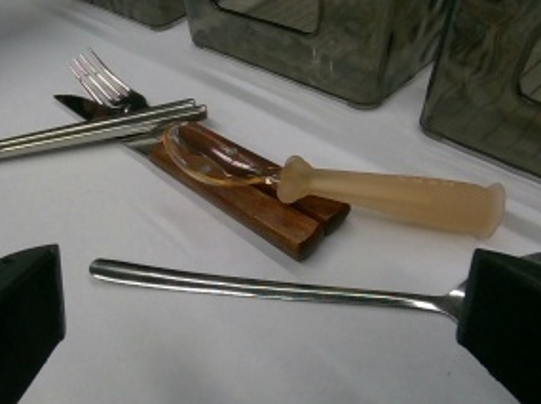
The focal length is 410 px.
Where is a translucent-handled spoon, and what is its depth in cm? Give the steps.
Pixel: (395, 194)
Edge pixels: (165, 148), (502, 215)
Size in the image = √((502 − 165)² + (215 − 148)²) = 344 px
Physical size ≈ 13.3 cm
Depth = focal length × physical size ÷ size in the image = 410 × 13.3 ÷ 344 = 15.9 cm
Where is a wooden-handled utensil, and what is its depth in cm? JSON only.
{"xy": [253, 194], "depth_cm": 17.2}
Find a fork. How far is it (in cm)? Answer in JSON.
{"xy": [101, 84], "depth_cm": 27.1}
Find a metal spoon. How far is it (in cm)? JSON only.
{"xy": [262, 287], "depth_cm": 15.3}
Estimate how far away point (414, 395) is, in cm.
12.1
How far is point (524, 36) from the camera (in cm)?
14.3
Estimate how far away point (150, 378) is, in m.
0.137
